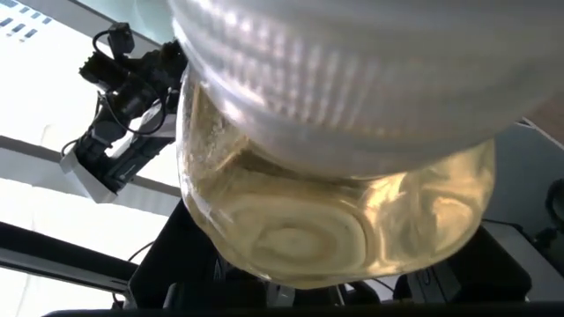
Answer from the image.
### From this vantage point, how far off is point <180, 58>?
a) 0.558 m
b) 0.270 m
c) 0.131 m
a

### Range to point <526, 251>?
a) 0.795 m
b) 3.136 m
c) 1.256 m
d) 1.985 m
a

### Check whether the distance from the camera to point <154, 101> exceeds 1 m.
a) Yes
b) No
b

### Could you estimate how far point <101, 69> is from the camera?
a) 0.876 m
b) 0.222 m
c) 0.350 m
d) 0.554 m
d

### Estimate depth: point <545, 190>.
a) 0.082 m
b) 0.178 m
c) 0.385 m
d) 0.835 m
d

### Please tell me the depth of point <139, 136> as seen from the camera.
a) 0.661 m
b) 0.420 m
a

